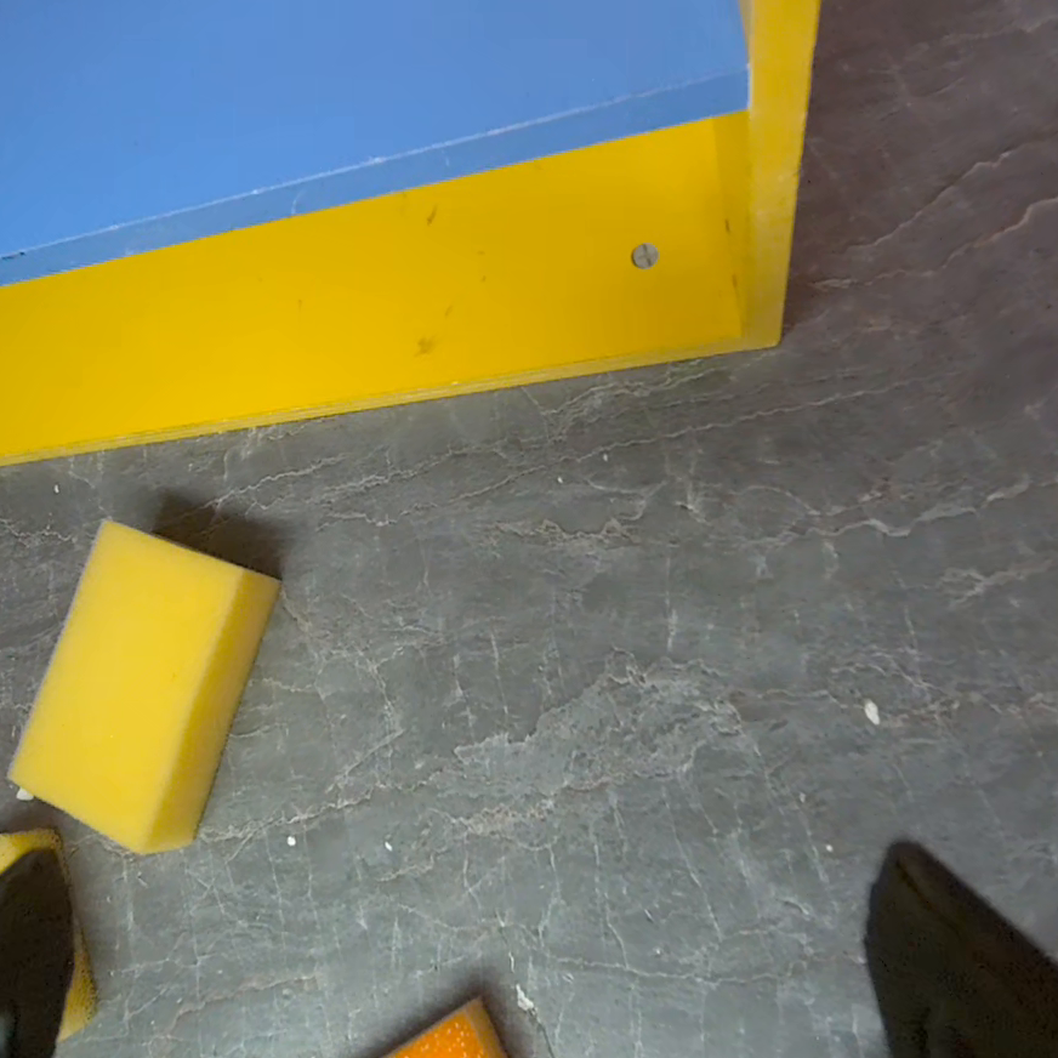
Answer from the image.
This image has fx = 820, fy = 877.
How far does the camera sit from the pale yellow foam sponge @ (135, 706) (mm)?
approximately 301 millimetres
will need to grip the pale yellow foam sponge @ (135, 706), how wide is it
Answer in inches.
approximately 2.9 inches
